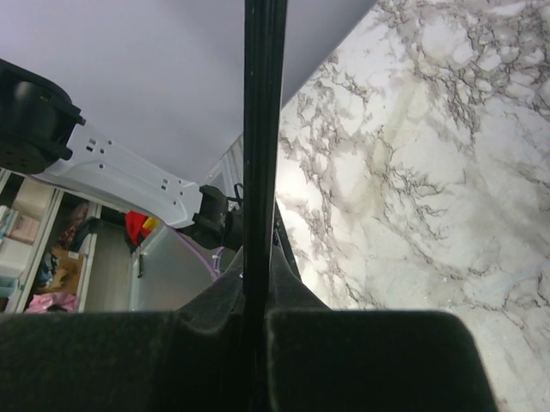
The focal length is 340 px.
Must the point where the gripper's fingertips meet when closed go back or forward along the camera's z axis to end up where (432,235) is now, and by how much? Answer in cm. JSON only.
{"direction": "forward", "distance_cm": 22.6}

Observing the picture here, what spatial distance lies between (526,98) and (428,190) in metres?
0.136

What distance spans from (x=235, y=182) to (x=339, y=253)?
0.355 metres

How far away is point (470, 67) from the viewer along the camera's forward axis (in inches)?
16.31

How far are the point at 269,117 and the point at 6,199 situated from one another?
107.23 inches

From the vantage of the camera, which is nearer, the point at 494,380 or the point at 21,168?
the point at 494,380

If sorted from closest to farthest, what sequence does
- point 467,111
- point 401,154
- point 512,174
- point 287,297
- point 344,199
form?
point 287,297
point 512,174
point 467,111
point 401,154
point 344,199

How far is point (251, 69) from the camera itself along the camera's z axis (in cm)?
6.6

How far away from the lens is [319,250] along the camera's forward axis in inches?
19.42

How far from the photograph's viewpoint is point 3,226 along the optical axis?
202.8 cm

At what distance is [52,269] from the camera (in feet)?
6.848

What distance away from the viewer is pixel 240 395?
7.3cm

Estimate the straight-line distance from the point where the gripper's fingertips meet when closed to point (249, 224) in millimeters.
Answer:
67

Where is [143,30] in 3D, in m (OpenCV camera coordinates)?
(-0.241, -0.319, 0.601)

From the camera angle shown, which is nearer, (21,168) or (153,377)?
(153,377)

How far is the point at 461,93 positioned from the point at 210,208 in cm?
37.9

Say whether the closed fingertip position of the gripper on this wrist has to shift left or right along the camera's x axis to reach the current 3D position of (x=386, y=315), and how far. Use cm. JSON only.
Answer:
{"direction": "right", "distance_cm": 1.7}

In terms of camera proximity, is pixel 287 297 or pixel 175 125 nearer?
pixel 287 297

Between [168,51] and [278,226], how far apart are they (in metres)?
0.394

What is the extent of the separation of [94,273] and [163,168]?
1847 mm

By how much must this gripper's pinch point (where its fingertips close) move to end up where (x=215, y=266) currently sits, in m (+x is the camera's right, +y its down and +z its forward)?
(-0.118, 0.098, 0.530)

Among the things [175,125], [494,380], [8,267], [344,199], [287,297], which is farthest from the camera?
[8,267]

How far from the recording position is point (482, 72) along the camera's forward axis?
0.400m

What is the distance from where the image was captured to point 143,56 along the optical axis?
633mm

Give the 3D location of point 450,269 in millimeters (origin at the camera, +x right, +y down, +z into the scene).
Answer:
(180, 64, 347)

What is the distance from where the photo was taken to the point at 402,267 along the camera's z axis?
387mm

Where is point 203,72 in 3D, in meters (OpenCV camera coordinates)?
(-0.150, -0.274, 0.680)
